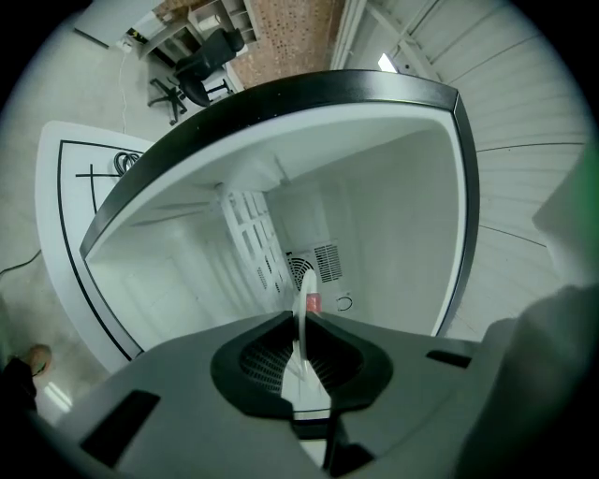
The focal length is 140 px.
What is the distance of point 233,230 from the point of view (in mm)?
116

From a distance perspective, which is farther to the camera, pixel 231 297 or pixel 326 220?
pixel 231 297

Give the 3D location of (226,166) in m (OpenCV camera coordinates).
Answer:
(-0.050, -0.051, 0.085)

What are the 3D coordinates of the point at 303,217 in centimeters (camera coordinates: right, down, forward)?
(1.0, -4.5, 26.6)

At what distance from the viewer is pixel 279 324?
0.279 feet

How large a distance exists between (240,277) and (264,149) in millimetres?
299

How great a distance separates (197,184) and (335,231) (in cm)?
24.0

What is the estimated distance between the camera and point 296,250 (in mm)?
285

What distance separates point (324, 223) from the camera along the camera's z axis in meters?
0.268

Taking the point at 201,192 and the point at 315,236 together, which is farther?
the point at 315,236

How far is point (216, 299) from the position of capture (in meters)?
0.329

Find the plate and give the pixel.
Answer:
[304, 314]

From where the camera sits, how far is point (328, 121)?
49mm

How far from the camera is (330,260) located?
0.957 ft

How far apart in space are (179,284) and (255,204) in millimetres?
268

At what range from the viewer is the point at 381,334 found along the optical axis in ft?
0.198

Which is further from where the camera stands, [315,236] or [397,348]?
[315,236]

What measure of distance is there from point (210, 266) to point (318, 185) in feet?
0.994
